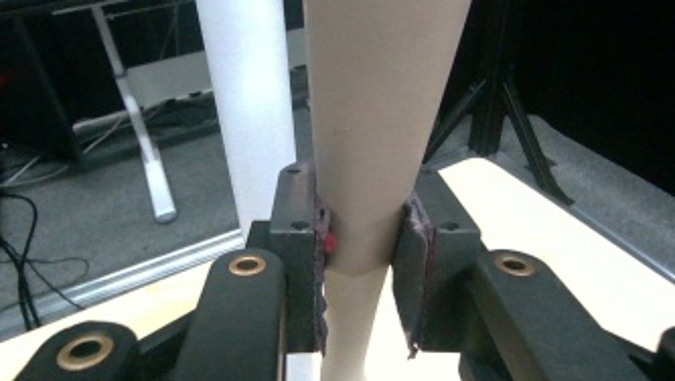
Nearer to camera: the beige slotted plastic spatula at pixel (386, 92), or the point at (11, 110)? beige slotted plastic spatula at pixel (386, 92)
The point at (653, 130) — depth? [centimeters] 136.1
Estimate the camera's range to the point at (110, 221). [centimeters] 150.4
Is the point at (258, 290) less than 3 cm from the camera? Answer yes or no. no
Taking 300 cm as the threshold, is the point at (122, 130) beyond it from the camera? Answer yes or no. no
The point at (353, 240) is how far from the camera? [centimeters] 9.2
